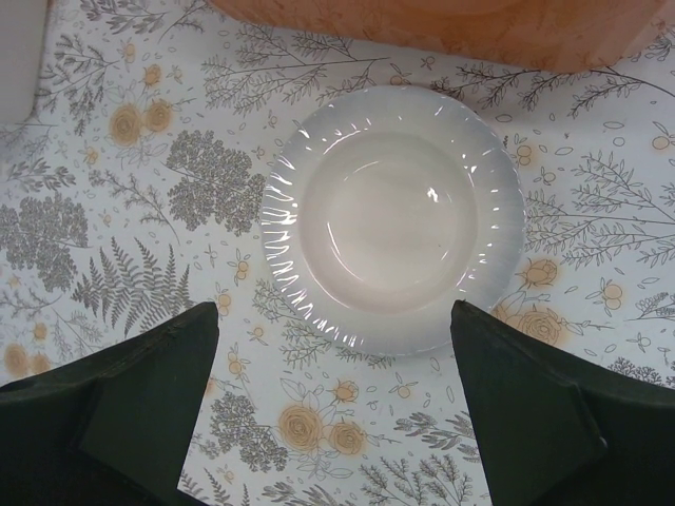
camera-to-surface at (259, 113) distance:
13.7 inches
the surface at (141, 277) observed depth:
15.8 inches
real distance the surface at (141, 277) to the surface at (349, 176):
9.2 inches
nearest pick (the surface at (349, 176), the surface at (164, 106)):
the surface at (349, 176)
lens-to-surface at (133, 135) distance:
15.5 inches
